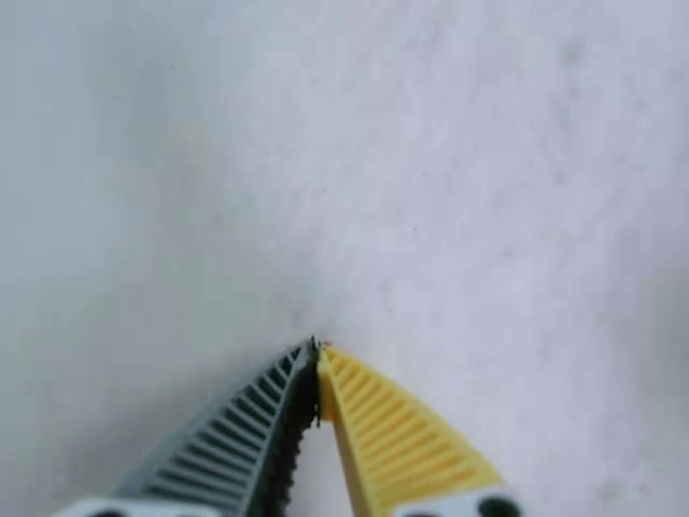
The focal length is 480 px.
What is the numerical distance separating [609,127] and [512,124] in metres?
0.029

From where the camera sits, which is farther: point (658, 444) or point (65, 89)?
point (65, 89)

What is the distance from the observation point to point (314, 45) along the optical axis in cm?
16.4

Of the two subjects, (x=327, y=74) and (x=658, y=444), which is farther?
(x=327, y=74)

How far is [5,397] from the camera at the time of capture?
0.149 meters

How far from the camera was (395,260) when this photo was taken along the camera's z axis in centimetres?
14.7

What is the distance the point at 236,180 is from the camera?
15.7cm

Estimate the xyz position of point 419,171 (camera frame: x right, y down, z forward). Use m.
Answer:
(0.023, -0.027, 0.152)

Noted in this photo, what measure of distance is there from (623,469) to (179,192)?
153 mm

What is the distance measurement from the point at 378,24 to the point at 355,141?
0.042m

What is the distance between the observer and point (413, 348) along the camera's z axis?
142 mm

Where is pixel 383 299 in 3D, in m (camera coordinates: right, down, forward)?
(0.011, 0.012, 0.145)

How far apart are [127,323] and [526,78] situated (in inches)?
5.79

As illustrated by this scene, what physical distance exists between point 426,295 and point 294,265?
41mm

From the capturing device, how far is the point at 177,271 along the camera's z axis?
153 millimetres

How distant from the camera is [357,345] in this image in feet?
0.470

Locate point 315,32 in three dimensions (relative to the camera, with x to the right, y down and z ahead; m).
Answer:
(-0.010, -0.076, 0.165)

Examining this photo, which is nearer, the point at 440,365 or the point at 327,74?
the point at 440,365

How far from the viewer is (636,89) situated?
0.495 feet

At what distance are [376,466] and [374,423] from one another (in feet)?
0.039

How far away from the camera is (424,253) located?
147mm
